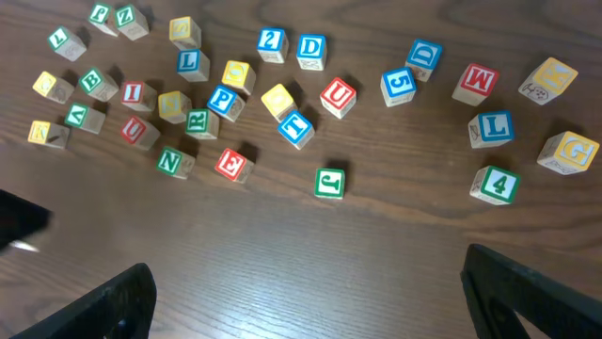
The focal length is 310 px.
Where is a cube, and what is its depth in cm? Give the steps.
Location: (490, 126)
Opposite edges: (488, 113), (492, 146)
Apparent size = sqrt((492 - 488)**2 + (146 - 113)**2) = 33 px
Real size ~ 3.4 cm
Depth = focal length * real size / apparent size = 310 * 3.4 / 33 = 31.9 cm
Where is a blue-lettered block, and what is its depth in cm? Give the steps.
Location: (227, 104)
Opposite edges: (211, 94), (241, 111)
Apparent size = sqrt((241 - 211)**2 + (111 - 94)**2) = 34 px
Real size ~ 4.1 cm
Depth = focal length * real size / apparent size = 310 * 4.1 / 34 = 37.4 cm
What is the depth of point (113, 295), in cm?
7.4
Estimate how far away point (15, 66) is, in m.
0.484
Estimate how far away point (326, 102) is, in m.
0.345
